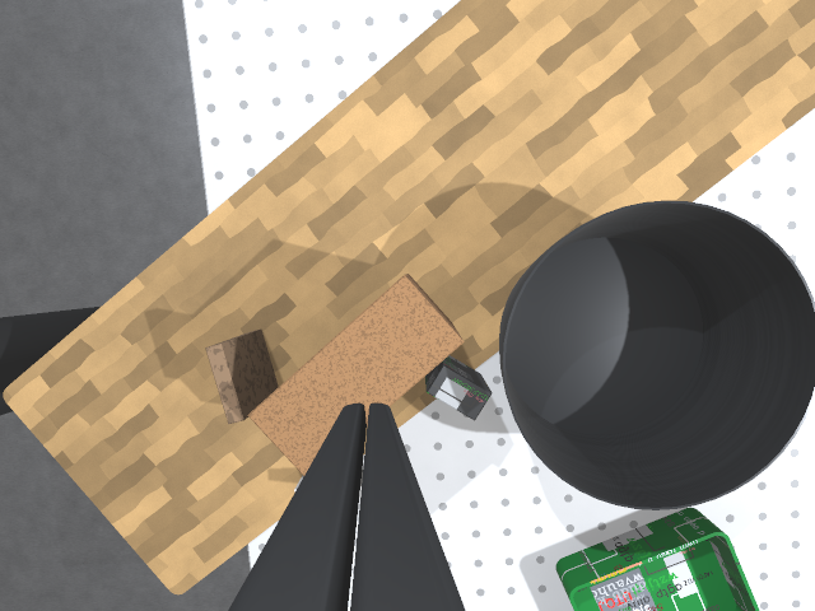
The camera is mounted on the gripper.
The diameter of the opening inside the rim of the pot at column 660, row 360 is 16 centimeters.
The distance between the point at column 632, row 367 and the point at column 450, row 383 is 14 centimeters.
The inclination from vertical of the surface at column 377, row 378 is 90°.
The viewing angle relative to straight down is 5°.
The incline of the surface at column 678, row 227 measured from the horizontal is 81°.
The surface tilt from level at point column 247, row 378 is 90°.
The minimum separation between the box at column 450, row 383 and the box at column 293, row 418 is 1 centimeter.
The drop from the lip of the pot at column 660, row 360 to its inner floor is 7 centimeters.
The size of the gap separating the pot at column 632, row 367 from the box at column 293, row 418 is 2 centimeters.
